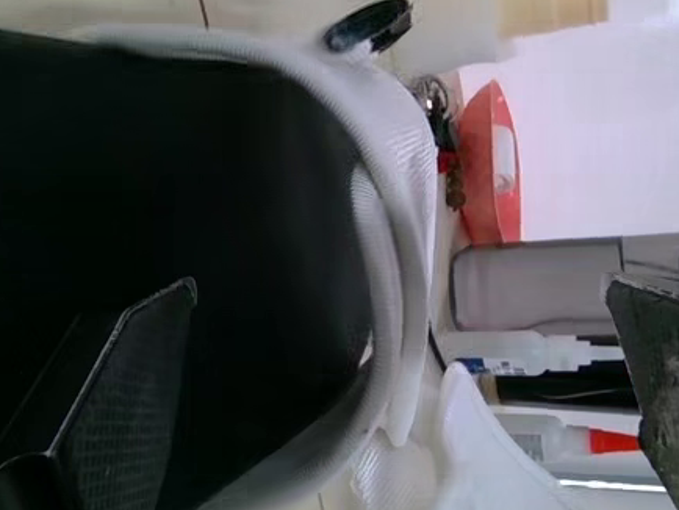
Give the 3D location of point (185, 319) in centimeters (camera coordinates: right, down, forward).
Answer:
(-2.4, 1.0, 9.6)

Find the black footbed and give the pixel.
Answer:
[57, 216]

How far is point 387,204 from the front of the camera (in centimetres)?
10.8

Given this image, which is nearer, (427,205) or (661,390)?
(661,390)

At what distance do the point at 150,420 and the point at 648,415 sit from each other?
0.232 feet

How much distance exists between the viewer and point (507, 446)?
188 mm

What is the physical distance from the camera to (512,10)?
39.9 centimetres

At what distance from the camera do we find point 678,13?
2.001 ft

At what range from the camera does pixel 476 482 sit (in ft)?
0.579

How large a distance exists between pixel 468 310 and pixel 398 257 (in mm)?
363

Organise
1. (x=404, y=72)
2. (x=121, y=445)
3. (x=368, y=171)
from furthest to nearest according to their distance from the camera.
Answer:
(x=404, y=72) → (x=368, y=171) → (x=121, y=445)

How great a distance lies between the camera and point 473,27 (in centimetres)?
39.5

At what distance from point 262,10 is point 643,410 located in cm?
19.3

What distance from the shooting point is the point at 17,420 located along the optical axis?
0.204ft

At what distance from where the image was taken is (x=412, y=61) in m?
0.387

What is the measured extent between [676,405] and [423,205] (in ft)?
0.184

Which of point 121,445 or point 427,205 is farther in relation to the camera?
point 427,205

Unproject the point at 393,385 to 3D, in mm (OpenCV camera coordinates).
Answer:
(11, 27, 125)
